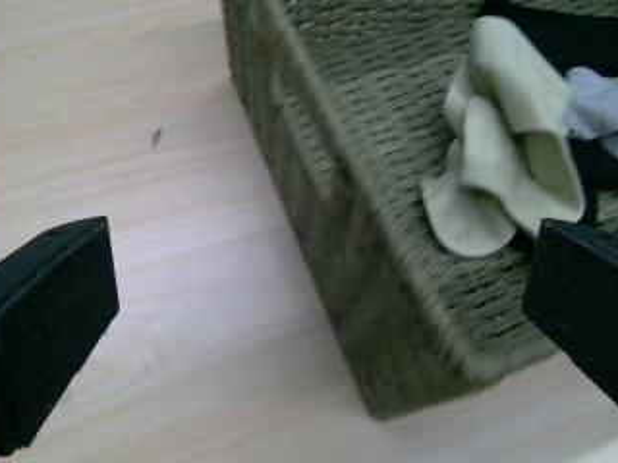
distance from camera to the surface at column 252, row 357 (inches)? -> About 8.9 in.
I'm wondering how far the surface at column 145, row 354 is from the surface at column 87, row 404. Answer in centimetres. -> About 3.6 cm.
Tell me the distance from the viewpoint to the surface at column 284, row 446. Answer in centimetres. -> About 20.8 cm.
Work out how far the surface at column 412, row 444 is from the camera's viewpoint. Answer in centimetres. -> About 21.2 cm.
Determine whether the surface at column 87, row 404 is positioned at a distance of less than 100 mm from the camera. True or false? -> False.
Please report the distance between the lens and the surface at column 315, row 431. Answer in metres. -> About 0.212 m.
